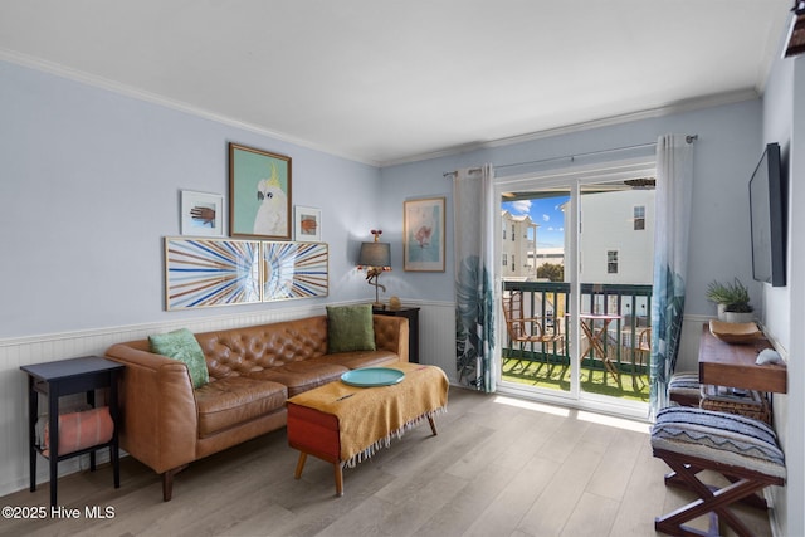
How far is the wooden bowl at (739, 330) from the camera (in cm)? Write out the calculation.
Opposite edges: (709, 330), (763, 334)
Actual size ≈ 31.2 cm
Apparent size = √((763 − 709)² + (334 − 330)²) = 54 px
Focal length ≈ 430 px
Distance from the camera = focal length × actual size / apparent size = 430 × 31.2 / 54 = 248.4 cm
